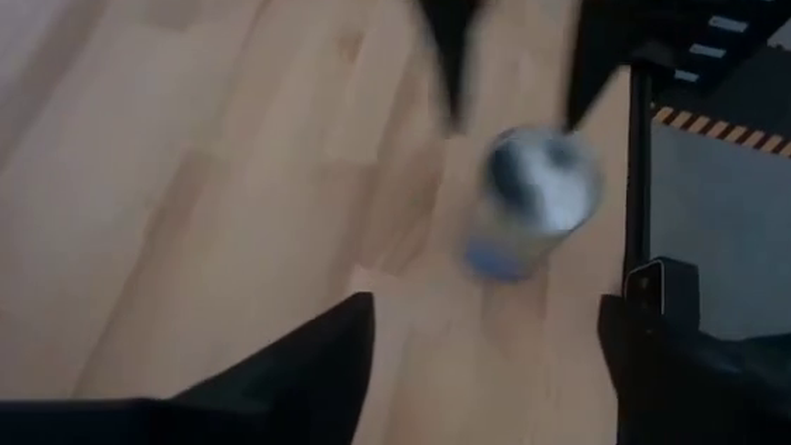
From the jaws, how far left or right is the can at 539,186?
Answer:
right: 3.6 cm
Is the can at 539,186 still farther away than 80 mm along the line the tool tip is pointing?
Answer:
yes
